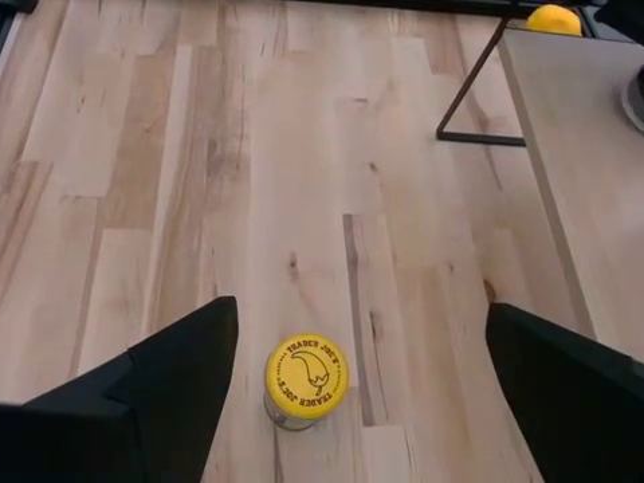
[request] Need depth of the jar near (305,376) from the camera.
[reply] 248 mm
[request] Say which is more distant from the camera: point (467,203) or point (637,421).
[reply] Point (467,203)
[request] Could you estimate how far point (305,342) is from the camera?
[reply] 258 mm
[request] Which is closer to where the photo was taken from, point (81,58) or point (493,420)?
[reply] Point (493,420)
